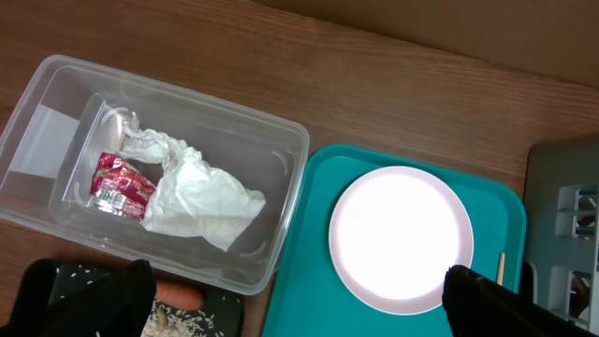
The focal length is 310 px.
Of the two, the spot at pixel (164, 295) and the spot at pixel (318, 85), the farther is the spot at pixel (318, 85).
Of the spot at pixel (48, 78) and the spot at pixel (434, 35), the camera is farther from the spot at pixel (434, 35).
The distance from the spot at pixel (48, 78) to the spot at pixel (164, 295) is 28.8 cm.
Between the spot at pixel (19, 226) and the spot at pixel (250, 137), the distance is 33.7 cm.
